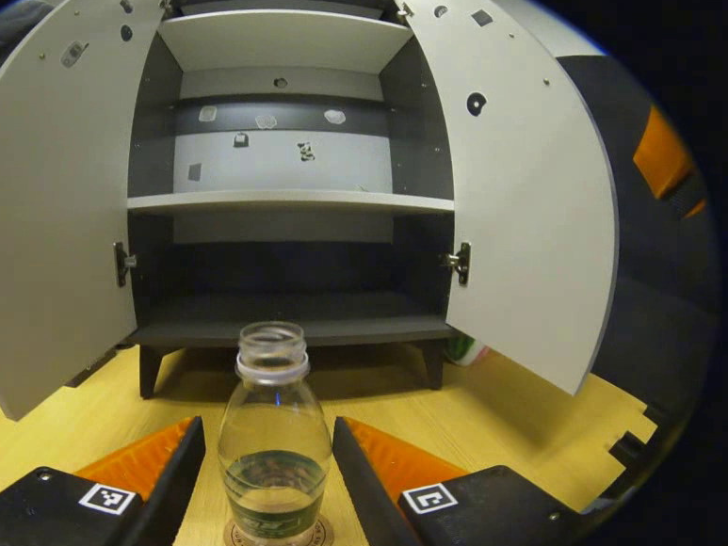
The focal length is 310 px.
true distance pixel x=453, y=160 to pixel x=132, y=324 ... 54.0 cm
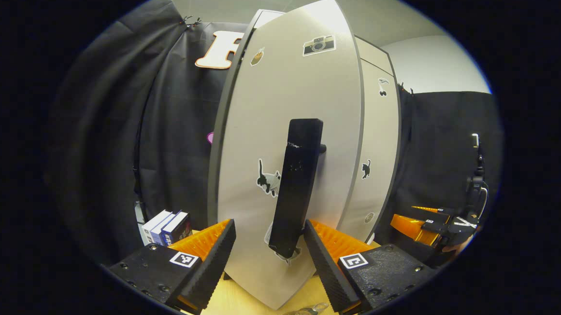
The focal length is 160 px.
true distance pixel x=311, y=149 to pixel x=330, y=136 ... 2.9 cm
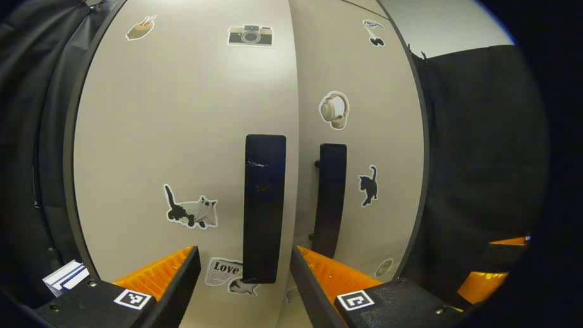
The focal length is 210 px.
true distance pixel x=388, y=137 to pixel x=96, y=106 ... 36.2 cm
